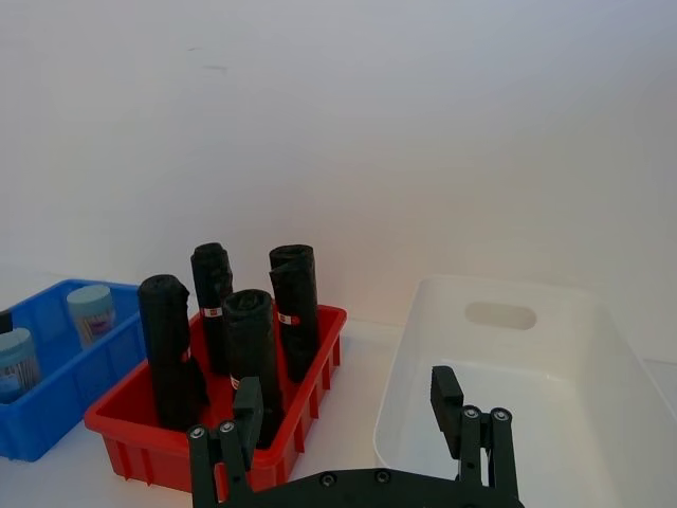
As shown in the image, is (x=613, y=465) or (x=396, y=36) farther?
(x=396, y=36)

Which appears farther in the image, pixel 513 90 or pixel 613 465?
pixel 513 90

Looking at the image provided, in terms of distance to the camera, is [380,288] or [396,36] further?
[380,288]

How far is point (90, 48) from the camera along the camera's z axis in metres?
0.584

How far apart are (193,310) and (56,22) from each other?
45.3 centimetres

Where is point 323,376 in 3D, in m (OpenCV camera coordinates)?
(-0.015, 0.137, 0.468)

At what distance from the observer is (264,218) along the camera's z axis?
0.608 metres

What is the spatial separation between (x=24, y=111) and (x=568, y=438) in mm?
865

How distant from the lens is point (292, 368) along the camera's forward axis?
18.83 inches

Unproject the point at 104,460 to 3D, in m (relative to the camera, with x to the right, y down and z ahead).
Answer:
(-0.221, 0.196, 0.392)

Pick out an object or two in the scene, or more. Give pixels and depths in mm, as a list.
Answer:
- white box (592, 350): 435 mm

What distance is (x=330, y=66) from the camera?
50.7cm

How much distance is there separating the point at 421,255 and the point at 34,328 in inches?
20.52

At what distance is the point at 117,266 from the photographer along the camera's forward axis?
0.721 m

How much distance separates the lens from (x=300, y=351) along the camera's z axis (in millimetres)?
465

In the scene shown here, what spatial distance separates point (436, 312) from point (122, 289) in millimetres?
421

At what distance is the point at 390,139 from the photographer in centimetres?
51.9

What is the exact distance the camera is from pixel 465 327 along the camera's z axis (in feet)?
1.654
